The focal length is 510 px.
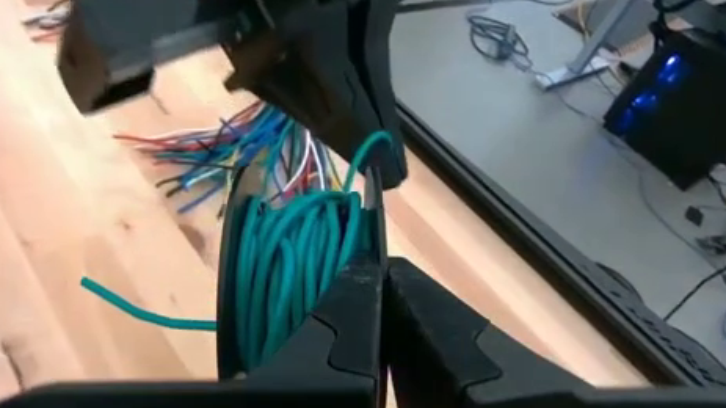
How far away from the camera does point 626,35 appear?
2714mm

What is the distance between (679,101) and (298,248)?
2.428 metres

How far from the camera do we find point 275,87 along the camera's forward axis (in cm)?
20.5

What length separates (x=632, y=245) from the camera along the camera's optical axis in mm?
1823

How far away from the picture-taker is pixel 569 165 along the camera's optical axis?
6.713 feet

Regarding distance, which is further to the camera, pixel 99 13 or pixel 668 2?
pixel 668 2

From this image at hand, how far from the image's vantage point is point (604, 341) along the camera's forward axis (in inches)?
15.59

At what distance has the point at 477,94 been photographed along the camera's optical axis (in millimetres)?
2187

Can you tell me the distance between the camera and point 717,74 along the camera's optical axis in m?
1.989

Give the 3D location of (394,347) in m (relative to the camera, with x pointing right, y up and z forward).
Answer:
(0.005, -0.025, 0.090)

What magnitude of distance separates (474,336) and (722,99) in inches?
94.85

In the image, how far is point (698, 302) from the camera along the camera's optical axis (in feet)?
5.690

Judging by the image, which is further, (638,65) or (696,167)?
(638,65)

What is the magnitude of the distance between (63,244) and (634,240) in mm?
1924

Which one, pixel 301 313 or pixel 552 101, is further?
pixel 552 101

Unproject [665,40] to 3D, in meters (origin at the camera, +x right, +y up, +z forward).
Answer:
(1.249, 0.680, 2.141)

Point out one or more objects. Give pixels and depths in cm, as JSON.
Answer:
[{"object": "small coil", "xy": [294, 272], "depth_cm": 10.5}]

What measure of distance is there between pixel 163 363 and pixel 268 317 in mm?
200
